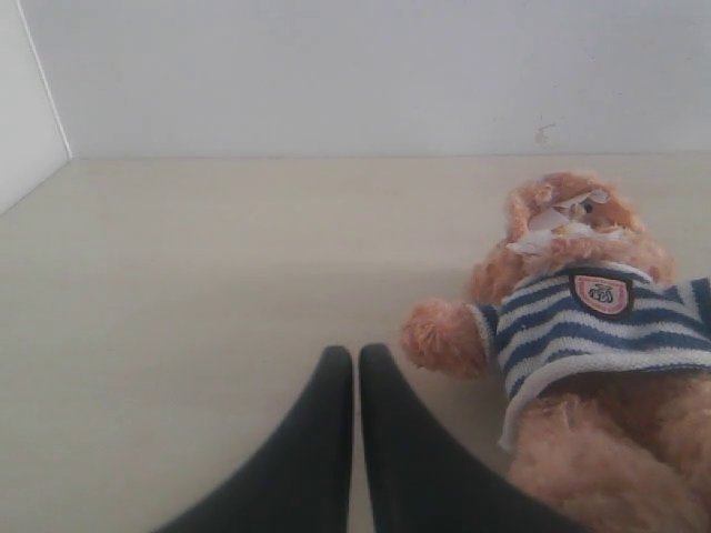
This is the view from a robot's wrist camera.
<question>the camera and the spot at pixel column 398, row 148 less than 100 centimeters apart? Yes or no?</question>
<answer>Yes</answer>
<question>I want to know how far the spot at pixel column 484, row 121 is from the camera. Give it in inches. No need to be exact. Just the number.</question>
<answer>25</answer>
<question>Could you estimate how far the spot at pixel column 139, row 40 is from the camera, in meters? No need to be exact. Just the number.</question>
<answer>0.61</answer>
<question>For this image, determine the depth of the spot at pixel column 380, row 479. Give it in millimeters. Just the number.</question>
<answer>72</answer>
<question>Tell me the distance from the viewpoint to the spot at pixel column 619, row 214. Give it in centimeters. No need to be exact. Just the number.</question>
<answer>36</answer>
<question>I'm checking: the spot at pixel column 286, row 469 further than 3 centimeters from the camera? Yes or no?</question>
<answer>Yes</answer>
